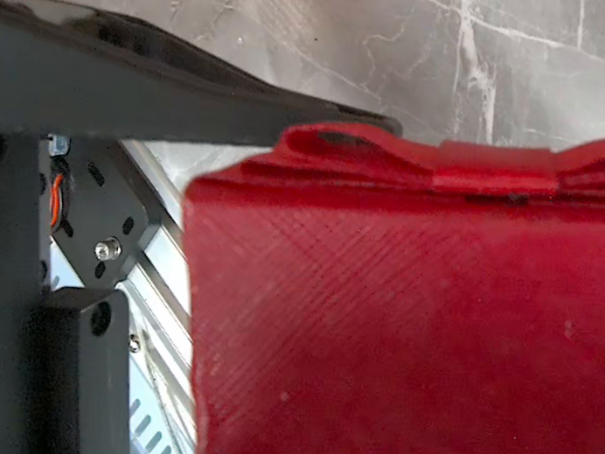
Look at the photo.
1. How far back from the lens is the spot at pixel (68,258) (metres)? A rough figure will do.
The camera is 0.40 m from the spot at pixel (68,258).
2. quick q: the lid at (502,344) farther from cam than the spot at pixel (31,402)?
No.
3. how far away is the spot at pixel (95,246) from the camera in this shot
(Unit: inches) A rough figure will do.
Somewhere near 15 in.
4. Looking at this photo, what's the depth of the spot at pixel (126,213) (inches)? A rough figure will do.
Looks like 15 in.
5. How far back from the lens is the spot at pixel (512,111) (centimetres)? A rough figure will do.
It's about 23 cm away.
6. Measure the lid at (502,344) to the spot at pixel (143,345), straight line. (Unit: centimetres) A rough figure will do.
Around 34 cm, point to point.
